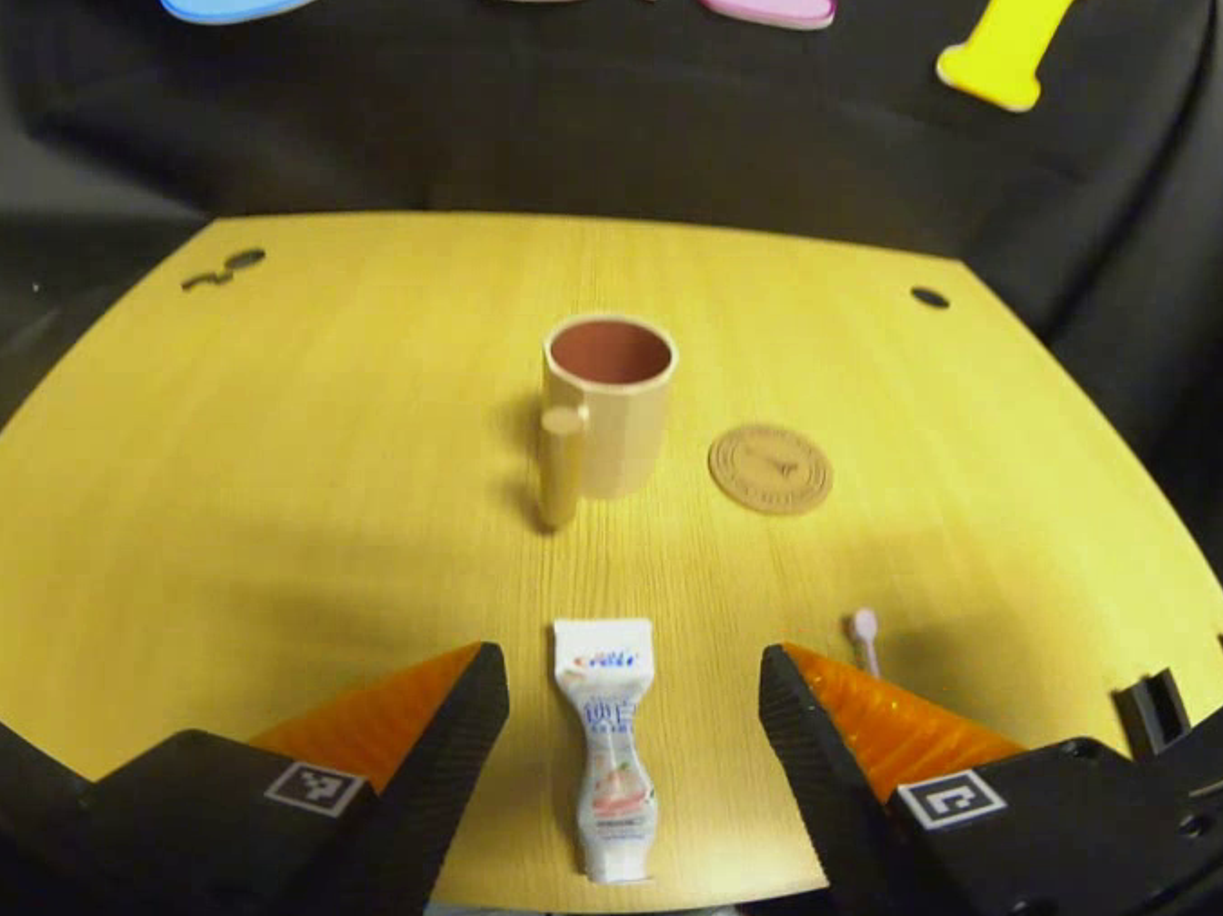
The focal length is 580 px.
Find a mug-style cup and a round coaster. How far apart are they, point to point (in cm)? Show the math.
Mug-style cup: pixel (609, 356), depth ≈ 36.8 cm
Round coaster: pixel (770, 470), depth ≈ 40.0 cm
Offset in the image plane ≈ 14.2 cm
Depth offset = 40.0 - 36.8 = 3.2 cm
Distance = √(offset in the image plane² + depth offset²) = √(14.2² + 3.2²) = 14.6 cm
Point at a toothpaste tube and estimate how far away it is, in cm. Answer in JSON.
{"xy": [602, 645], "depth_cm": 26.7}
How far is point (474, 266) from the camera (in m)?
0.56
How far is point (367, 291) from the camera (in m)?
0.51
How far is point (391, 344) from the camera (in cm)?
45.2
